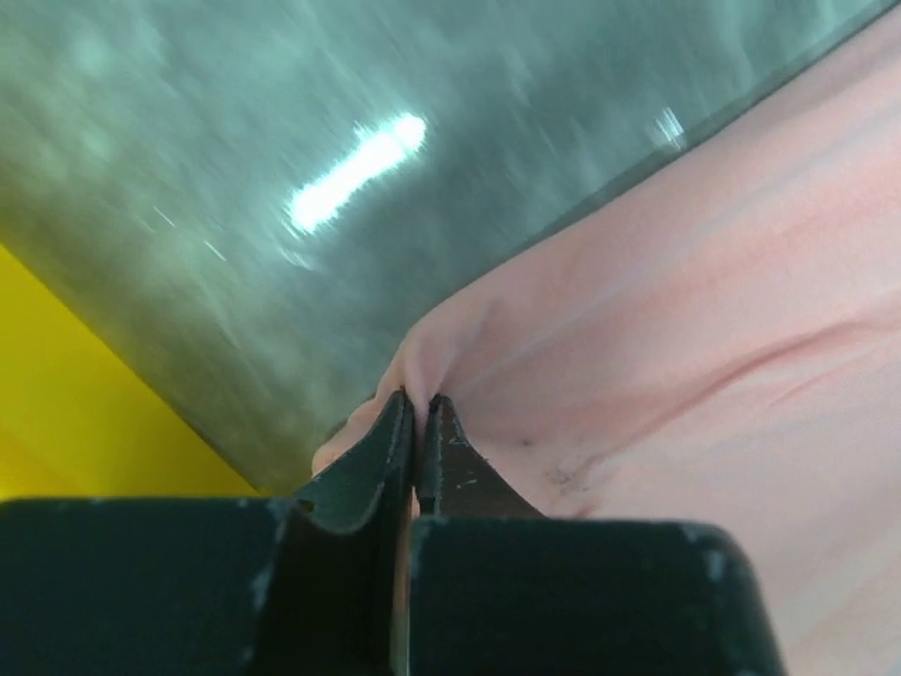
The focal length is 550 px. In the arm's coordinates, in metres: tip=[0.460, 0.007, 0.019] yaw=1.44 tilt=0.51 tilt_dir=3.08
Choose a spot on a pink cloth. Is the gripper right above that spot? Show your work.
Pink cloth: pixel (686, 358)
Where the gripper would land: (427, 401)
Offset right in the picture ≈ 0.067 m
Offset up in the picture ≈ 0.016 m
Picture right, in the arm's axes = (cos(yaw), sin(yaw)) = (cos(1.44), sin(1.44)) = (0.130, 0.991)
Picture up, in the arm's axes = (-sin(yaw), cos(yaw)) = (-0.991, 0.130)
Move = offset right * picture right + offset up * picture up = 0.067 * (0.130, 0.991) + 0.016 * (-0.991, 0.130) = (-0.007, 0.068) m
Goal = tip + move = (0.460, 0.007) + (-0.007, 0.068) = (0.453, 0.075) m
Distance to move = sqrt((-0.007)^2 + 0.068^2) = 0.068 m
Lined up (within 0.02 m)? 0.068 >= 0.02, so no
